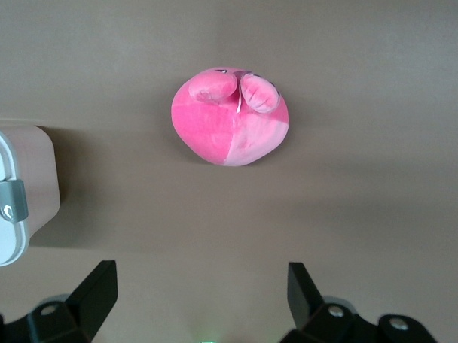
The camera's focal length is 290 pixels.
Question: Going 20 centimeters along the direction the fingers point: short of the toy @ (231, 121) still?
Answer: Yes

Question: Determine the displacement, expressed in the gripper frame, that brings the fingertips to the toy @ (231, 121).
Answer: 2.2 centimeters right, then 8.9 centimeters up, then 23.9 centimeters forward

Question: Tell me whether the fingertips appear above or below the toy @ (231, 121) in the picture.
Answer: Below

